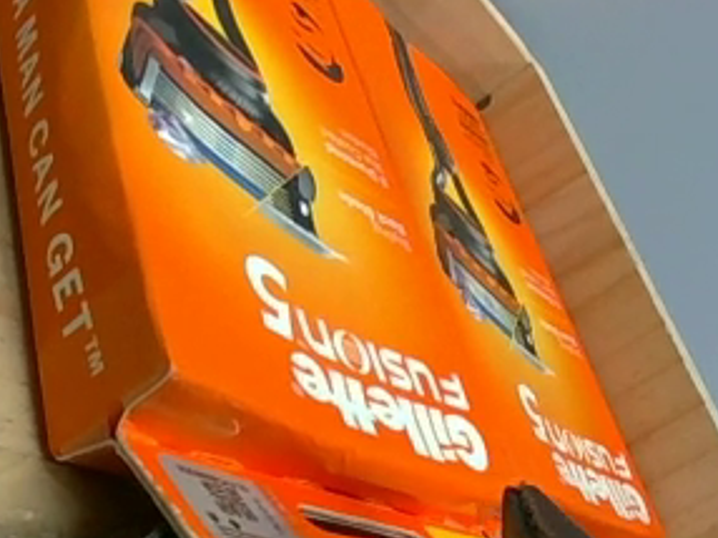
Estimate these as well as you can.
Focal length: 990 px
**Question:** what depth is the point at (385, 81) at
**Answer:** The point at (385, 81) sits about 28.7 centimeters away.

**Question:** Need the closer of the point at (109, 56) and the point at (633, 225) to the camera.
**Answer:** The point at (109, 56) is nearer.

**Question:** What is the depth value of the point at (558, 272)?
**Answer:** Estimated at 32.6 centimeters.

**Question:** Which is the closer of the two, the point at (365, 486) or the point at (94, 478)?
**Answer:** Should be the point at (94, 478).

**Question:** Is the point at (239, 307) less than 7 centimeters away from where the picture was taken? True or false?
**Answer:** false

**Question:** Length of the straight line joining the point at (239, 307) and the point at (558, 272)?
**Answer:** About 19.4 centimeters.

